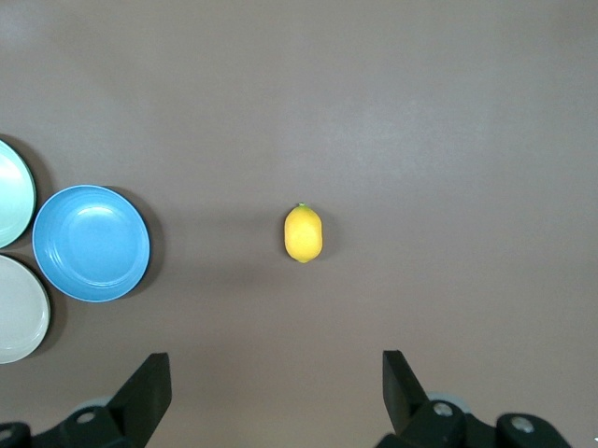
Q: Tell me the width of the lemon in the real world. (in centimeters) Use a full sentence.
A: The real-world width of the lemon is close to 6.0 centimeters.
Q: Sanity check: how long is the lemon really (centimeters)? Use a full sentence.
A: The longest visible dimension of the lemon is 9.2 centimeters.
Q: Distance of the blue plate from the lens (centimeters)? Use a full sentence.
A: The photo places the blue plate at a depth of 61.4 centimeters.
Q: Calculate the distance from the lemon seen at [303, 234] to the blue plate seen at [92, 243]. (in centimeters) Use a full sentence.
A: Going straight from the lemon to the blue plate covers 37.0 centimeters.
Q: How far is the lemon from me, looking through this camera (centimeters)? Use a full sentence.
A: The z-distance from the camera to the lemon is 53.6 centimeters.
